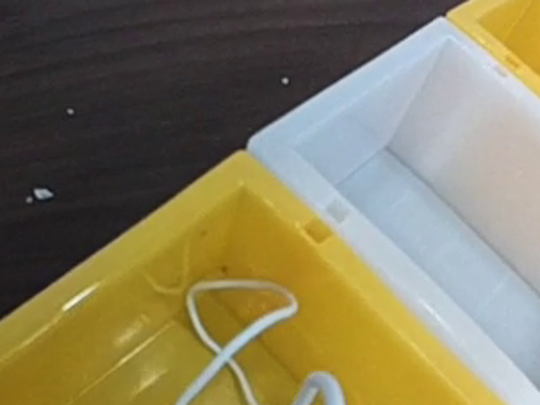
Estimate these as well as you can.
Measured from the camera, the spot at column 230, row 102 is 29.8 cm away.
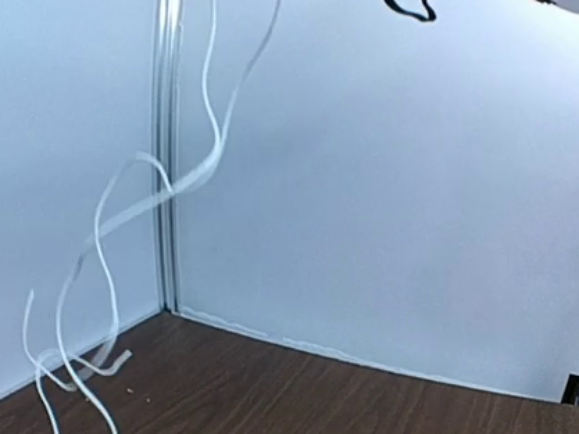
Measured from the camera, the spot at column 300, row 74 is 67.4 cm away.
